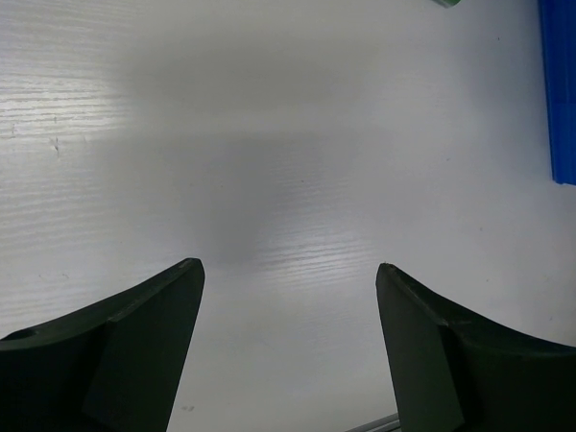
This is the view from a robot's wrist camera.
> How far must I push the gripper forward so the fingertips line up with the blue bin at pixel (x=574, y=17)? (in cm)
23.3
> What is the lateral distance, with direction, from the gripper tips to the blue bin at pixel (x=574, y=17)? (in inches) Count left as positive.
-8.6
